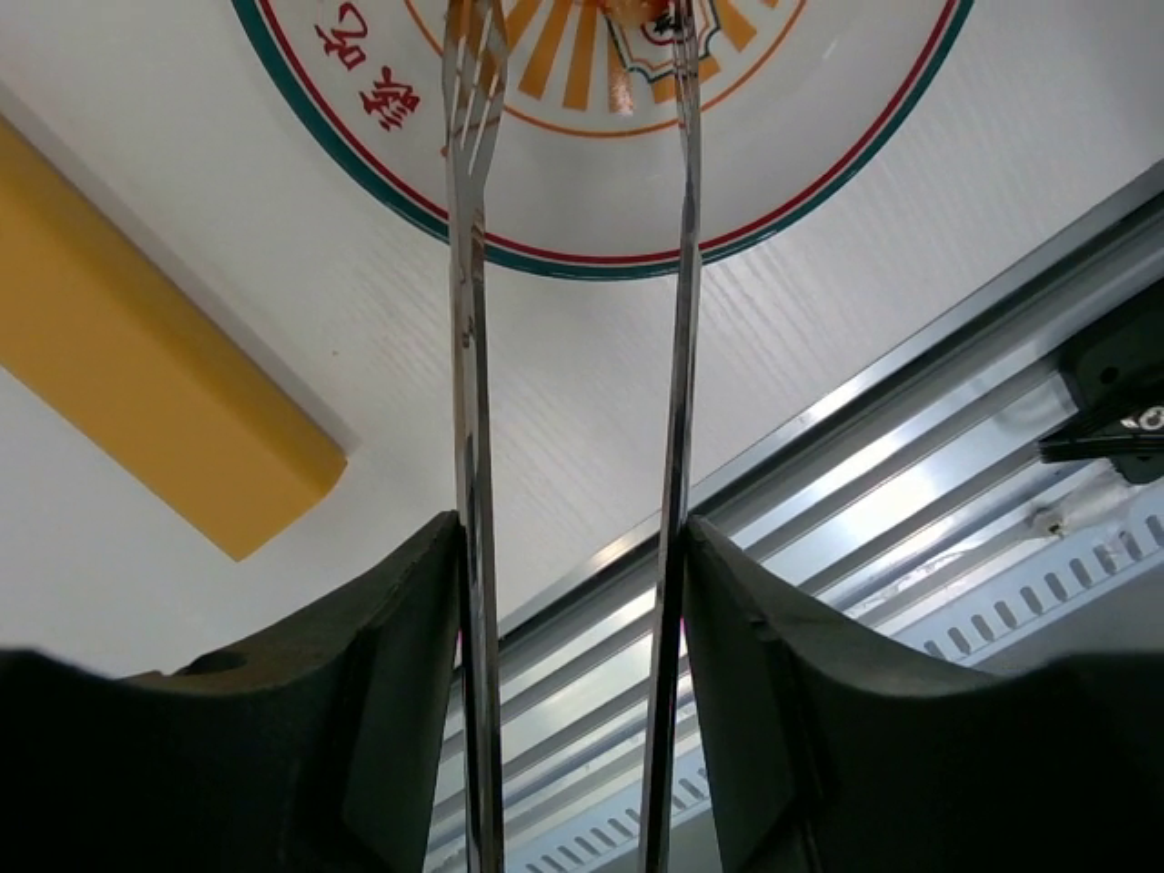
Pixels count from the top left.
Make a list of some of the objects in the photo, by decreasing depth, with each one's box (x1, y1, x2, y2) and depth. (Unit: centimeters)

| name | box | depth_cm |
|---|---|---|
| yellow block | [0, 118, 346, 560] | 21.1 |
| white plate | [233, 0, 973, 280] | 20.5 |

